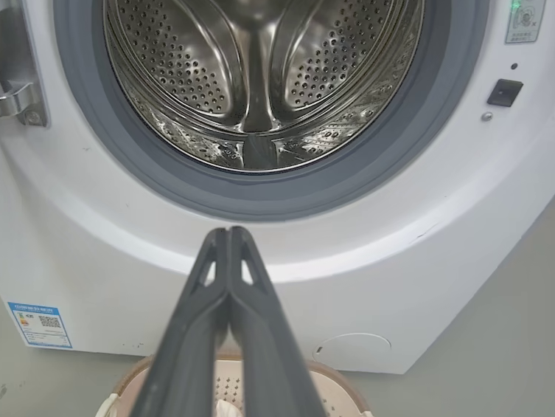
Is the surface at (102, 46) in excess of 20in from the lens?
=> no
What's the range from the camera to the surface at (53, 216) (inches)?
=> 14.0in
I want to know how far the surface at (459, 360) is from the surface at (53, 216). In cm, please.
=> 70.0cm
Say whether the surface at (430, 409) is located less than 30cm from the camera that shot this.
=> no
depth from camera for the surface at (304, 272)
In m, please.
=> 0.438m
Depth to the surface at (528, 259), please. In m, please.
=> 0.938m
